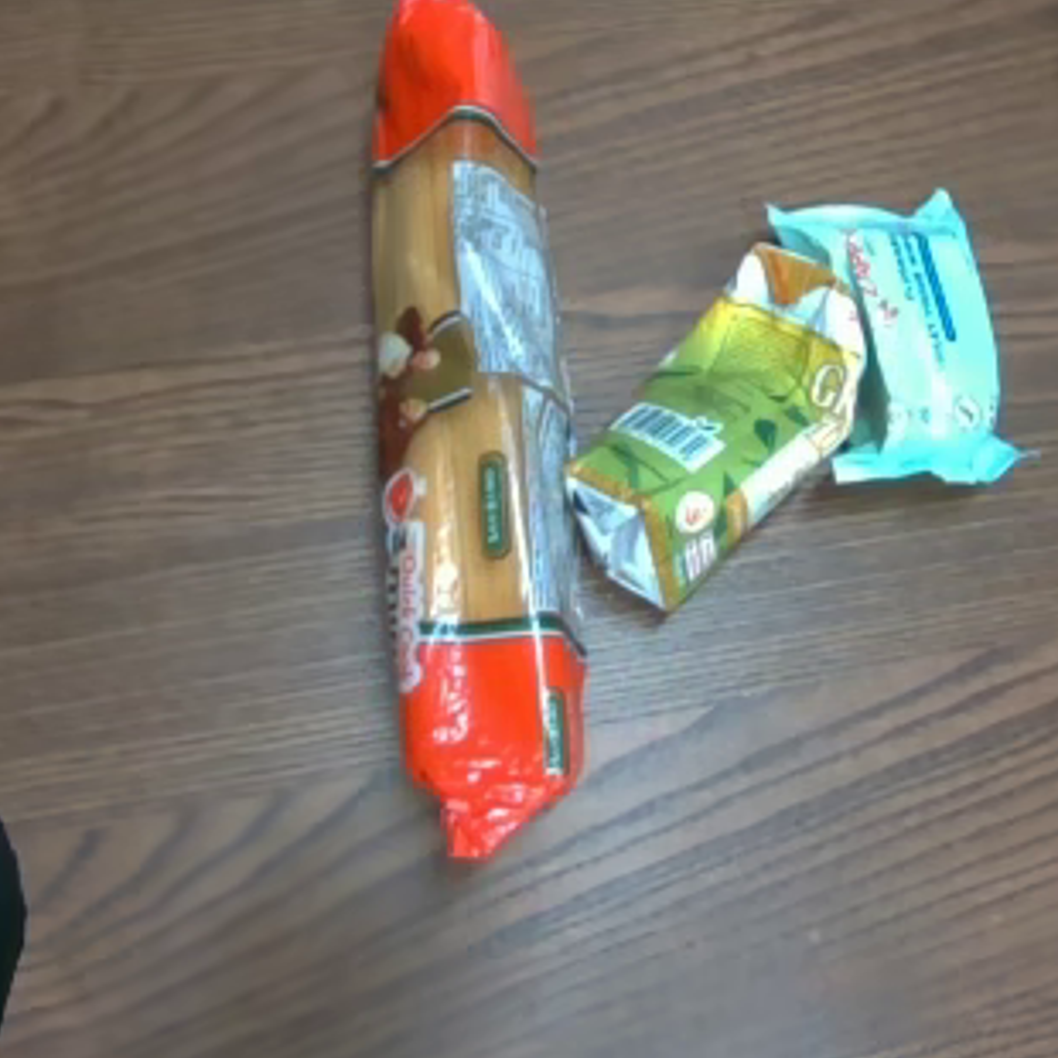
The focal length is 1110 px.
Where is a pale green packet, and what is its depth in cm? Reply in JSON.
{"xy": [930, 397], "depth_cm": 38.9}
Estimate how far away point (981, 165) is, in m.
0.465
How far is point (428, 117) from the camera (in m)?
0.384
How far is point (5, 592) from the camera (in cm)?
37.9
